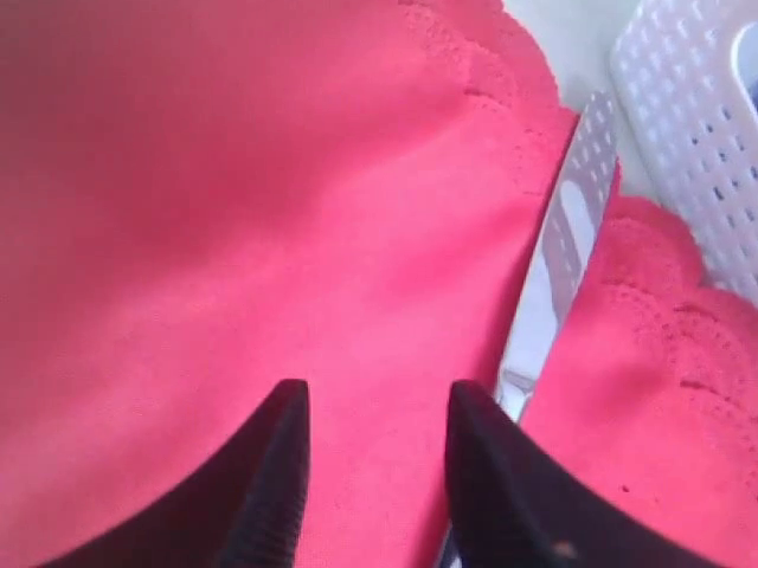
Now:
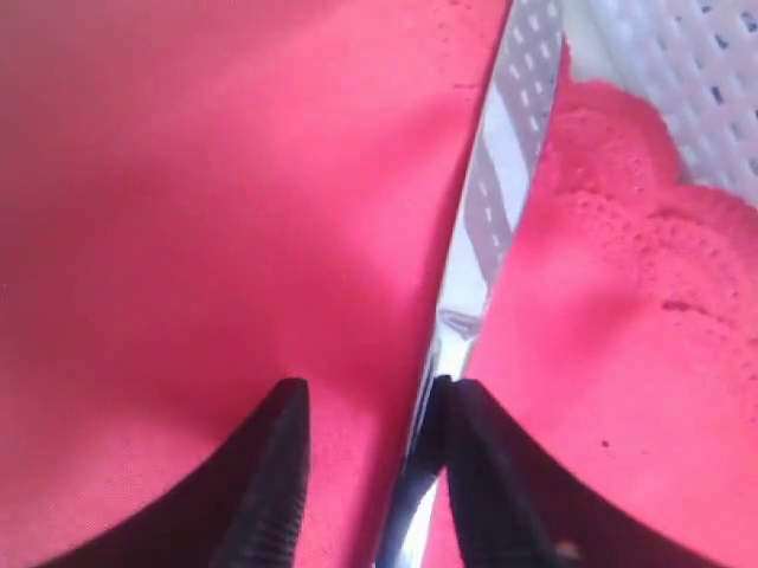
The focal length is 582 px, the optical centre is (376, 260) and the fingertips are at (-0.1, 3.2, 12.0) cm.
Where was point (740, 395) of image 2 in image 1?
[740, 462]
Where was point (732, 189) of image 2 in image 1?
[742, 295]
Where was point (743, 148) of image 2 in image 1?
[749, 265]
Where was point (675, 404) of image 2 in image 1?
[686, 463]
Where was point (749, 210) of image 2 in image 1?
[756, 313]
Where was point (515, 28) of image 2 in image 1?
[584, 149]
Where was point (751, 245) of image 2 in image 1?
[756, 342]
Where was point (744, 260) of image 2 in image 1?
[750, 354]
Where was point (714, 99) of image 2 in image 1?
[730, 224]
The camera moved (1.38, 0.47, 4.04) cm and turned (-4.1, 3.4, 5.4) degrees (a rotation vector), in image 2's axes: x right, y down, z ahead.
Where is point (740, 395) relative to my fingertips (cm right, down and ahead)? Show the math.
Match in image 1: (740, 462)
Lens distortion: small
Corrected for the turn = (740, 462) rotated by (4.1, -3.4, -5.4) degrees = (702, 379)
Disparity in x = 702 - 740 = -38 px
Pixels from centre = 702 - 376 = 326 px
Depth = (focal length · move right - pixels from centre · move ahead) / disparity = (582 · 1.38 - 326 · 4.04) / (-38) = (803.16 - 1317.04) / (-38) = -513.88 / (-38) = 13.5 cm
Right of the camera = (x - centre x) · depth / focal length = (740 - 376) · 13.5 / 582 = 8.4 cm
Down from the camera = (y - centre y) · depth / focal length = (395 - 260) · 13.5 / 582 = 3.1 cm
From the fingertips = (right, down, depth) - fingertips = (8.4, 3.1, 13.5) - (-0.1, 3.2, 12.0) = (8.5, -0.1, 1.5) cm
Is that point where the fingertips would close? no
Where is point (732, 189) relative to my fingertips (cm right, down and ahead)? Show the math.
Match in image 1: (742, 295)
Lens distortion: small
Corrected for the turn = (742, 295) rotated by (4.1, -3.4, -5.4) degrees = (695, 221)
Disparity in x = 695 - 732 = -37 px
Pixels from centre = 695 - 376 = 319 px
Depth = (focal length · move right - pixels from centre · move ahead) / disparity = (582 · 1.38 - 319 · 4.04) / (-37) = (803.16 - 1288.76) / (-37) = -485.6 / (-37) = 13.1 cm
Right of the camera = (x - centre x) · depth / focal length = (732 - 376) · 13.1 / 582 = 8.0 cm
Down from the camera = (y - centre y) · depth / focal length = (189 - 260) · 13.1 / 582 = -1.6 cm
From the fingertips = (right, down, depth) - fingertips = (8.0, -1.6, 13.1) - (-0.1, 3.2, 12.0) = (8.1, -4.8, 1.1) cm
Is that point where the fingertips would close? no
